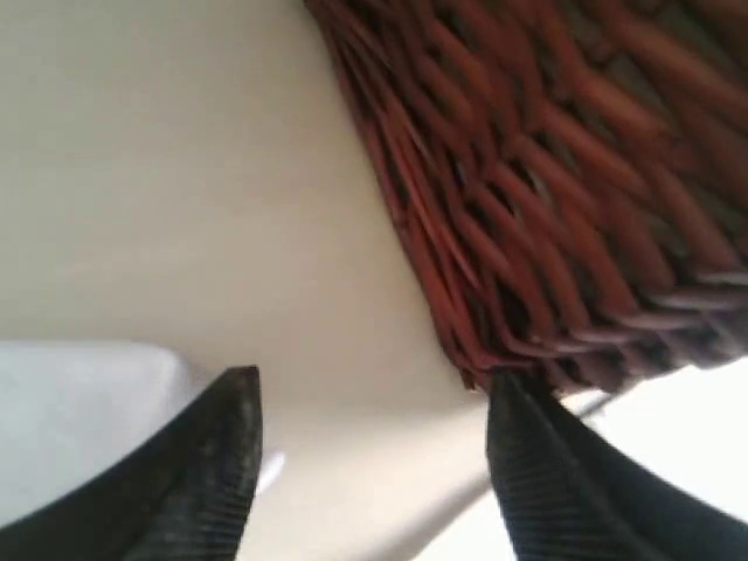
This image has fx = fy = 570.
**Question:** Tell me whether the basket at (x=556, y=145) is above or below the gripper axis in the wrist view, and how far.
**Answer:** 5.0 centimeters up

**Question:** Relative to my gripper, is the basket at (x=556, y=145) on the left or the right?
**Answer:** right

